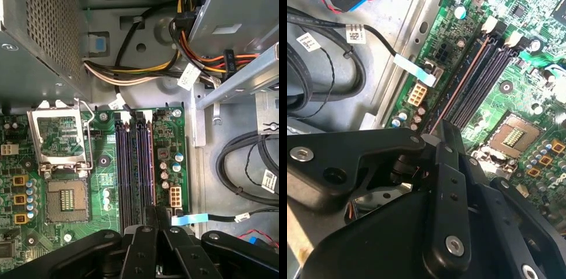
> please estimate depth for the ram at [456, 86]
No need to be exact.
Its depth is about 17 centimetres.
> please estimate depth for the spot at [491, 83]
No need to be exact.
Its depth is about 19 centimetres.
> please estimate depth for the spot at [450, 147]
No need to be exact.
Its depth is about 12 centimetres.
> please estimate depth for the spot at [544, 210]
No need to be exact.
Its depth is about 27 centimetres.
> please estimate depth for the spot at [368, 14]
No need to be exact.
Its depth is about 19 centimetres.
> please estimate depth for the spot at [495, 245]
No need to be exact.
Its depth is about 7 centimetres.
> What's the camera depth reading for the spot at [387, 228]? No need to be exact.
7 centimetres or so.
> If I'm looking through this camera, how far away is the spot at [548, 141]? No need to be exact.
Roughly 22 centimetres from the viewpoint.
